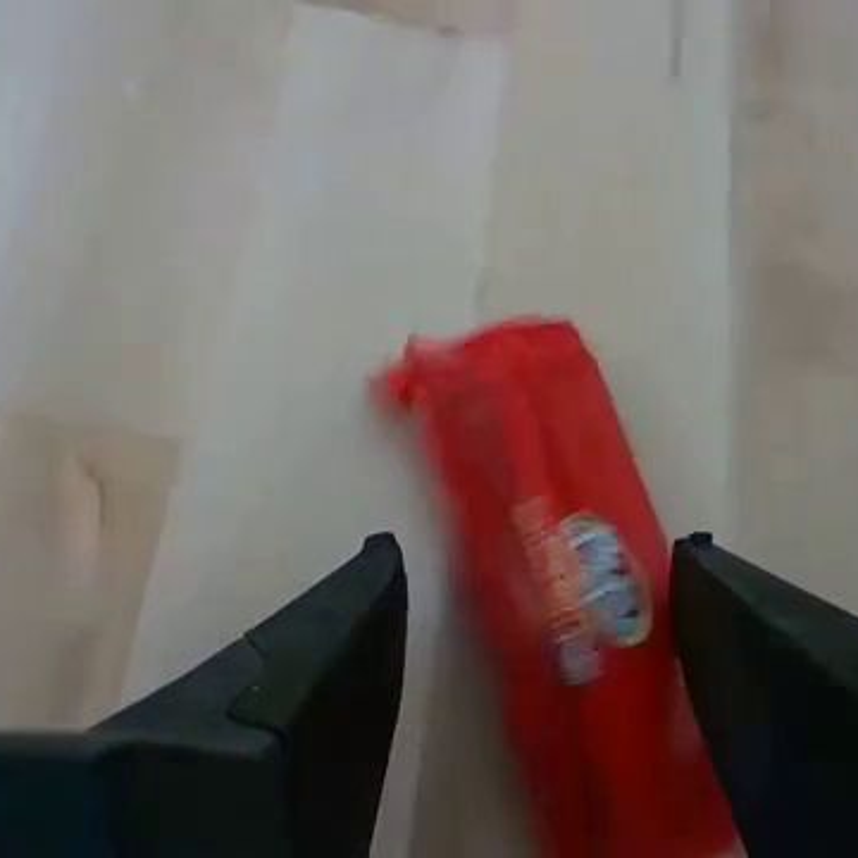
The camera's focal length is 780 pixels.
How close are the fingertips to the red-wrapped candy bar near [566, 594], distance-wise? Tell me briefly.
Right now, the red-wrapped candy bar near [566, 594] is 0.6 cm from the gripper tips.
